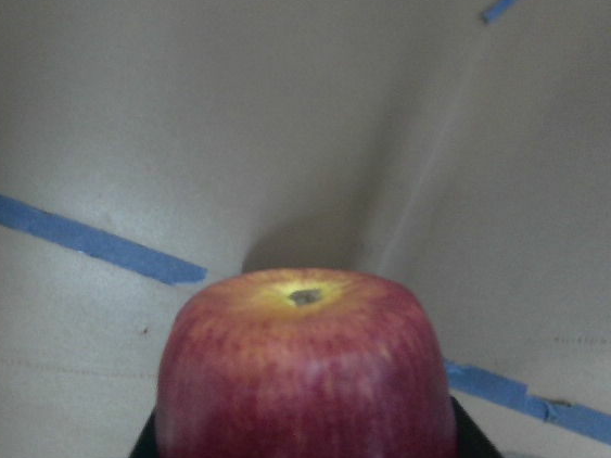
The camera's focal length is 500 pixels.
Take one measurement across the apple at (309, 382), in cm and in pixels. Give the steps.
Real span ~ 8.7 cm
Opposite edges: (157, 382), (446, 382)
Span in the image = 446 - 157 = 289 px
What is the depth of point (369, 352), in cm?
13.0
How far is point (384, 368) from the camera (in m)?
0.128
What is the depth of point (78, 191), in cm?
16.0
